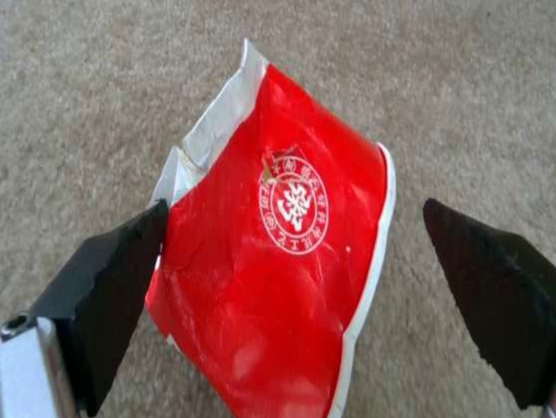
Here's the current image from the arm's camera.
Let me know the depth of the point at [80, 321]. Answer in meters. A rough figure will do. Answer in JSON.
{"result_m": 0.07}
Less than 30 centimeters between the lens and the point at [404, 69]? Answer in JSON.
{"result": true}
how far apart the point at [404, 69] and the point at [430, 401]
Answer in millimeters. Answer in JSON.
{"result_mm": 175}
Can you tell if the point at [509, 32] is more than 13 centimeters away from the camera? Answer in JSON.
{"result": true}
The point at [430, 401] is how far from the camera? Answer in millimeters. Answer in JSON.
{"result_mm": 141}
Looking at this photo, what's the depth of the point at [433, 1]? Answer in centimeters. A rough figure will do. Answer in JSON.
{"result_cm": 29}
